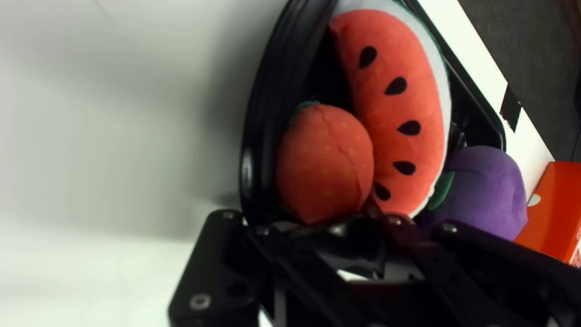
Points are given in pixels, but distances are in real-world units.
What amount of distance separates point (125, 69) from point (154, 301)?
95mm

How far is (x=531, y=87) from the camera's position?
8.143 ft

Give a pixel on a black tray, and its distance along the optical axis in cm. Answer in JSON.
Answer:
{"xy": [278, 82], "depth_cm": 13.5}

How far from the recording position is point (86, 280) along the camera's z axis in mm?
125

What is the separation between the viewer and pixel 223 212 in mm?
133

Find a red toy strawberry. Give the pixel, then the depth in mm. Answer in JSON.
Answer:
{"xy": [324, 158], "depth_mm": 133}

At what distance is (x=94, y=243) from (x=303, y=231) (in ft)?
0.26

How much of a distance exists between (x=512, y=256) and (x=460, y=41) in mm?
219

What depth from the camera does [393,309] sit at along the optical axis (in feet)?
0.25

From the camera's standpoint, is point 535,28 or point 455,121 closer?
point 455,121

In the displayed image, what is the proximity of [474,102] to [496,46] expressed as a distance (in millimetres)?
2230

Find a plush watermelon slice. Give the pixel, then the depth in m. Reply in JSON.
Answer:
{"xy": [408, 104], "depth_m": 0.149}

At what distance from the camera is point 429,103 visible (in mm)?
149

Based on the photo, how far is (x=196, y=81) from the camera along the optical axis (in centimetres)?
14.1

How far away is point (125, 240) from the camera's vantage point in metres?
0.13

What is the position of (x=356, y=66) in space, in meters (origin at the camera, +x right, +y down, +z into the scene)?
(0.030, -0.046, 0.156)

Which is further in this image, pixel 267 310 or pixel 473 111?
pixel 473 111

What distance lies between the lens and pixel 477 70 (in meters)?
0.29

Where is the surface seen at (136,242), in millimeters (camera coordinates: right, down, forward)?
(-63, 32, 135)

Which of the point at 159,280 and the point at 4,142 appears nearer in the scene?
the point at 4,142
